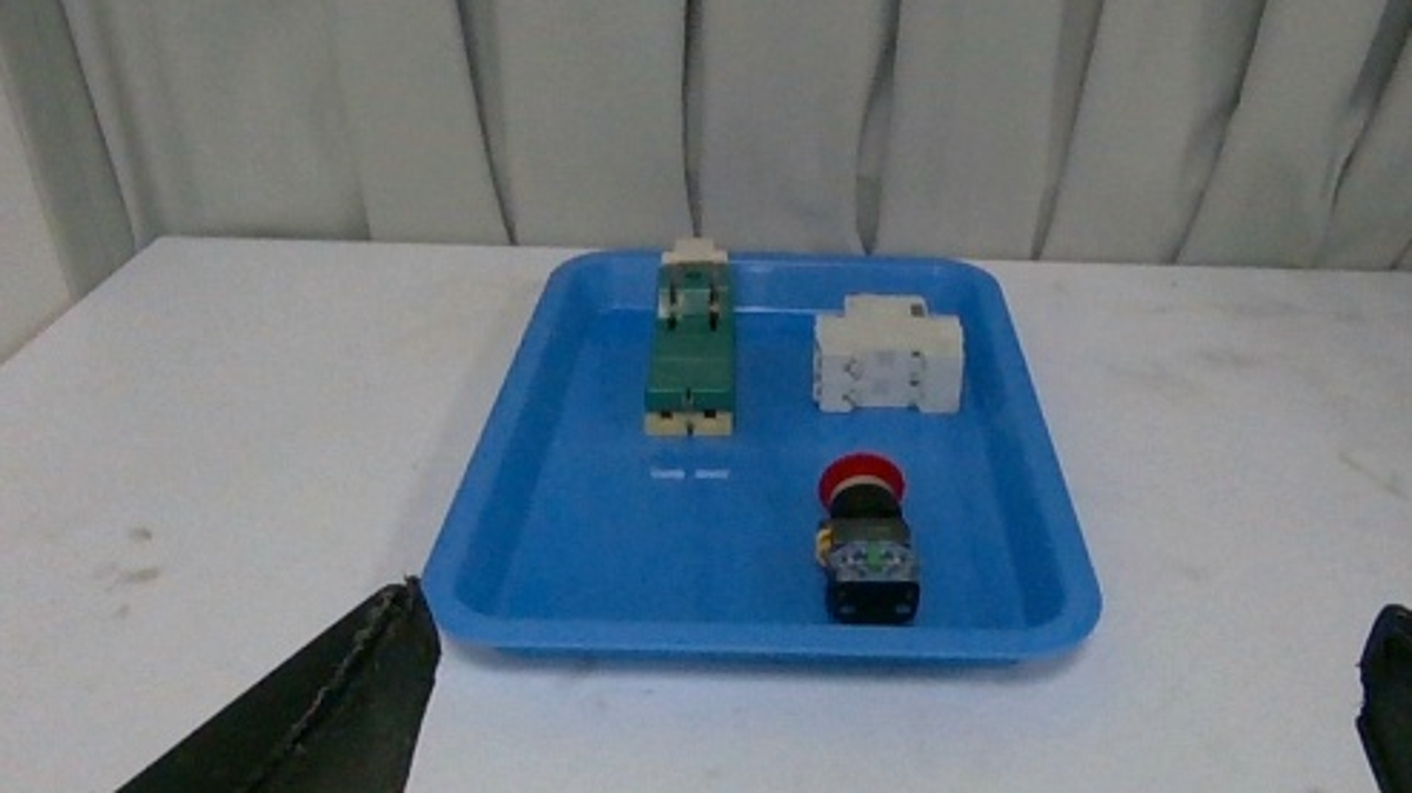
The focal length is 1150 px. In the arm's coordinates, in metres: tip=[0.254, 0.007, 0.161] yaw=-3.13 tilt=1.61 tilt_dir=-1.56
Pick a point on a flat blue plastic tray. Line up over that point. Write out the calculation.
Flat blue plastic tray: pixel (579, 542)
Spot straight below the gripper: below the image
Offset right in the image ≈ -0.088 m
Offset up in the image ≈ 0.337 m
Image right, in the arm's axes = (cos(yaw), sin(yaw)) = (cos(-3.13), sin(-3.13)) = (-1.000, -0.012)
Image up, in the arm's axes = (-sin(yaw), cos(yaw)) = (0.012, -1.000)
Move = offset right · image right + offset up · image up = -0.088 · (-1.000, -0.012) + 0.337 · (0.012, -1.000) = (0.092, -0.336) m
Goal = tip + move = (0.254, 0.007) + (0.092, -0.336) = (0.346, -0.329) m
Length of the move = √(0.092² + (-0.336)²) = 0.348 m
Lined up before moving (within 0.02 m)? 0.348 ≥ 0.02, so no
